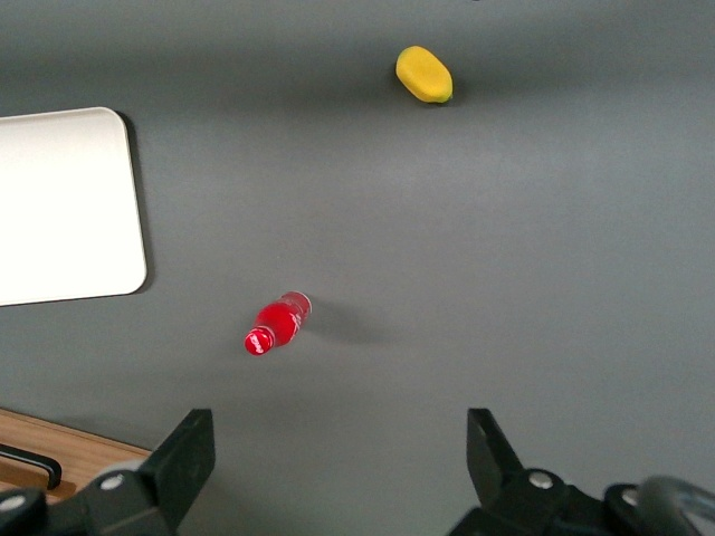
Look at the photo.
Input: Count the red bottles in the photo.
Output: There is one red bottle.
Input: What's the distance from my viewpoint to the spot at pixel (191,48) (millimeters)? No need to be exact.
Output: 594
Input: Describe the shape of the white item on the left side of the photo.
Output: Flat rectangle with rounded corners
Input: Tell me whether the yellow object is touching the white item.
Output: No, it isn't
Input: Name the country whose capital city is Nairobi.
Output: Nairobi is the capital of Kenya.
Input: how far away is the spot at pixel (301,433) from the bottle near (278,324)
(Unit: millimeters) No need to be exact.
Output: 248
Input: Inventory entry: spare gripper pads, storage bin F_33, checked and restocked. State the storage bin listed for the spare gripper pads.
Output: The spare gripper pads are in storage bin F_33.
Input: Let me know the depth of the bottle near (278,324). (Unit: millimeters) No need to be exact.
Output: 490
